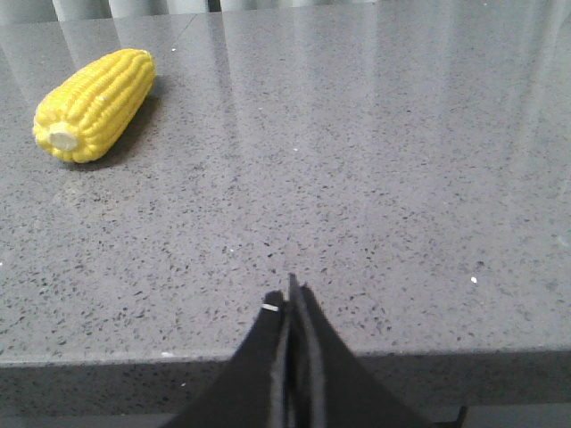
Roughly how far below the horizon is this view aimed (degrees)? 36
